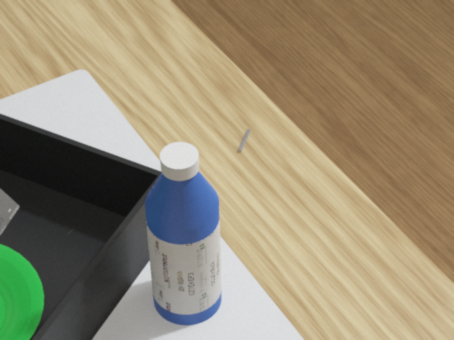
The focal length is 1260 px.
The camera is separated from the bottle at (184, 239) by 1.00 meters.
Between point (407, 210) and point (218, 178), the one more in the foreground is point (218, 178).
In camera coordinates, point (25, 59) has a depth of 1.33 meters.
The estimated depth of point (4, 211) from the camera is 1.07 meters.
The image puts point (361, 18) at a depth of 2.65 meters.
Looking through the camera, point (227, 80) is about 1.30 meters away.
